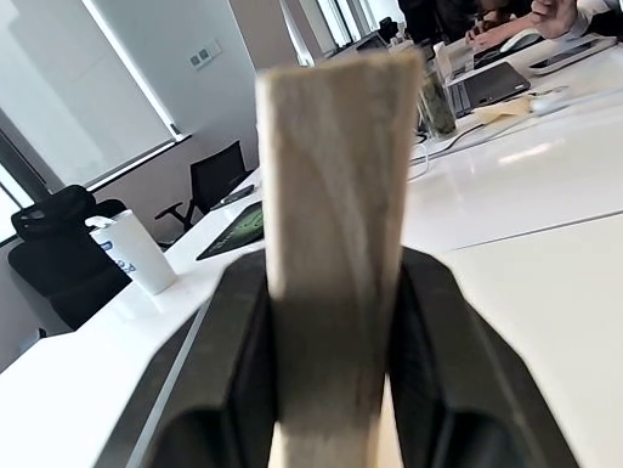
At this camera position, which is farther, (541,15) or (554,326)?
(541,15)

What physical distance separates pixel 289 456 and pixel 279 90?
0.250ft

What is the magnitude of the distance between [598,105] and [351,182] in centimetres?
66.7

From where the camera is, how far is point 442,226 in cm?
46.3

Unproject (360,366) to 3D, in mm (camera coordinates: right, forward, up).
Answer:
(10, 72, -26)

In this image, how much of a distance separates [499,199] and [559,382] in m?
0.27

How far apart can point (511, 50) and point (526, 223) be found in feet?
3.12

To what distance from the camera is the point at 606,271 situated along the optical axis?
285 millimetres

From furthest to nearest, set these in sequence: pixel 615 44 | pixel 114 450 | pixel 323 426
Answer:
pixel 615 44 → pixel 323 426 → pixel 114 450

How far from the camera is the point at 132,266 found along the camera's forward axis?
0.76 meters

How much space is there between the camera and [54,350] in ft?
2.56

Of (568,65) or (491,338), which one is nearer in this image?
(491,338)

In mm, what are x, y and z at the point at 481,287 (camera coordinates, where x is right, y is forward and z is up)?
(158, 338, -50)

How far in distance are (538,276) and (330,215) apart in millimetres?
321

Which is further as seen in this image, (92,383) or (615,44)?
(615,44)

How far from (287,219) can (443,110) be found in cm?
75.4

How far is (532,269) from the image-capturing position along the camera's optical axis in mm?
326

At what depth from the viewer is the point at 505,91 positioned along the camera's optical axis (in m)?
0.79

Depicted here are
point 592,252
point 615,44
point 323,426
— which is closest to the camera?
point 323,426

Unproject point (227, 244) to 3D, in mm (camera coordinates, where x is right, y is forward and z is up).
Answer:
(-188, 840, -25)

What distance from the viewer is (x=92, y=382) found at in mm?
565

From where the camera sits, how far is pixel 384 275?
0.07 metres

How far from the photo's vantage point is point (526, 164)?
1.633 ft
